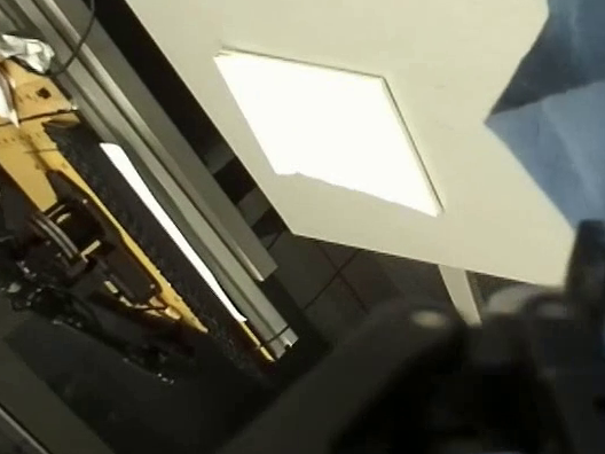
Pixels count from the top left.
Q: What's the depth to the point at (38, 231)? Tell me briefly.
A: Measured from the camera, the point at (38, 231) is 1251 mm away.
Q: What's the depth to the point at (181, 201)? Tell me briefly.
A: Measured from the camera, the point at (181, 201) is 1047 mm away.
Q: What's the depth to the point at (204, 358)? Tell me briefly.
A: Measured from the camera, the point at (204, 358) is 1340 mm away.
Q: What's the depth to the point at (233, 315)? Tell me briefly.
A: Measured from the camera, the point at (233, 315) is 1099 mm away.
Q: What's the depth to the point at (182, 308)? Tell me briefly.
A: Measured from the camera, the point at (182, 308) is 1280 mm away.
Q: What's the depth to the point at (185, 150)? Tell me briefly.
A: Measured from the camera, the point at (185, 150) is 1028 mm away.
